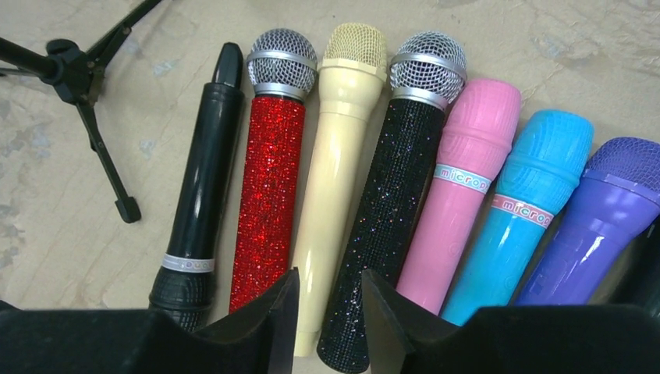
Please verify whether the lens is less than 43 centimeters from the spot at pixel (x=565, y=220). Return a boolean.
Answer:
true
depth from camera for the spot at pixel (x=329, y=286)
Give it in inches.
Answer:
9.4 inches
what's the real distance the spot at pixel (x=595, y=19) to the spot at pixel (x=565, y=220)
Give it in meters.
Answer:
0.149 meters
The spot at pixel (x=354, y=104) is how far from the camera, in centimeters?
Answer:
22.6 centimeters
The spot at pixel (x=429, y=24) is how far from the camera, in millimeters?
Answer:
258 millimeters
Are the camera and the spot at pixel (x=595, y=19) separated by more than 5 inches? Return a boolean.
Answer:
true
